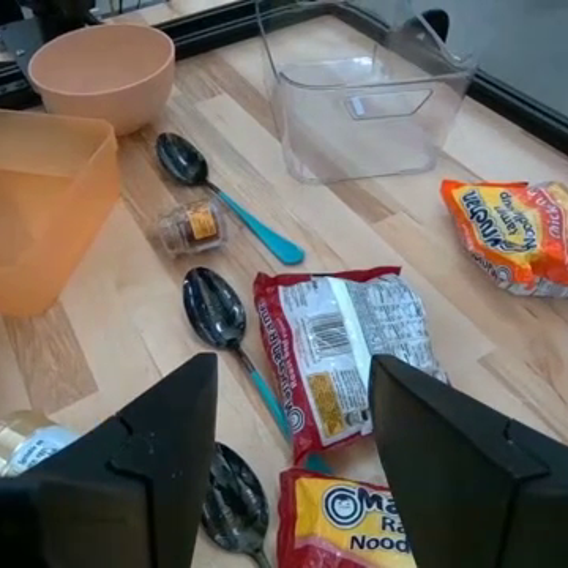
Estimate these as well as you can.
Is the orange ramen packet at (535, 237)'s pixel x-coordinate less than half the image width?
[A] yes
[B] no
[B]
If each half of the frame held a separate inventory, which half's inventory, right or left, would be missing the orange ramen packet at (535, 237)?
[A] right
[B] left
[B]
